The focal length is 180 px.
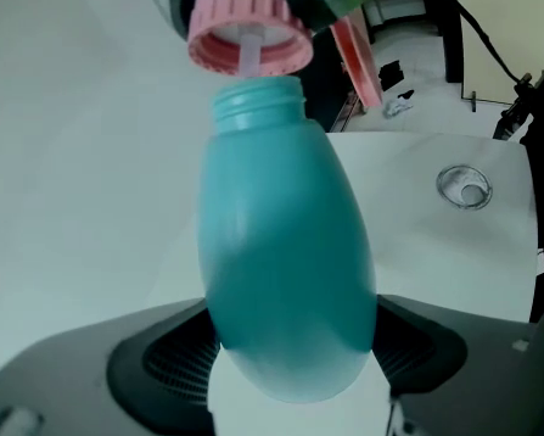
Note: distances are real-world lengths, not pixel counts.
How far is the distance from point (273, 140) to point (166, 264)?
46.2 cm

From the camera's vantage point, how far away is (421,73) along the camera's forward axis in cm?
113.4

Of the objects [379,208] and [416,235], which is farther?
[379,208]

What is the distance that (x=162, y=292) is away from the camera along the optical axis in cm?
36.9

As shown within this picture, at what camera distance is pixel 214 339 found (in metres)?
0.073

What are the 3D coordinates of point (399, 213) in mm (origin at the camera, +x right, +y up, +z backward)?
(138, 4, -172)

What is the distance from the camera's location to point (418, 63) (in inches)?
47.71

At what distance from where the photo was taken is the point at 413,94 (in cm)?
110.8

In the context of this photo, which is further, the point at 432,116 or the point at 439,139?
the point at 432,116

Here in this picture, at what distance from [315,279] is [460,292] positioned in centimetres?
15.6

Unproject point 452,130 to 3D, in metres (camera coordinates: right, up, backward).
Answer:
(1.201, 0.588, -0.819)

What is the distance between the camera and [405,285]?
0.135 m

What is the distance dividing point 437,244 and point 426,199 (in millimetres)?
59

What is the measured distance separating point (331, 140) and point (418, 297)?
10.98 inches

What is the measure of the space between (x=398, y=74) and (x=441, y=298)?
204.1cm

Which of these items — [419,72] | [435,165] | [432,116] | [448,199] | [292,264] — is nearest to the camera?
[292,264]

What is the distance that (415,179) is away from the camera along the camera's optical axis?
18.1 cm

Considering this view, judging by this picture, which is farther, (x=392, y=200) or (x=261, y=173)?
(x=392, y=200)

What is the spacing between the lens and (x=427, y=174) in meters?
0.175

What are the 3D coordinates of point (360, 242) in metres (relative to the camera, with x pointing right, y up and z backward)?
(0.030, -0.009, -0.058)

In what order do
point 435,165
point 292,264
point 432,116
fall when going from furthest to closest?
point 432,116
point 435,165
point 292,264

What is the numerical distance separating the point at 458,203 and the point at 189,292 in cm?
41.4

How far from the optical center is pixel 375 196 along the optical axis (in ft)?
0.658
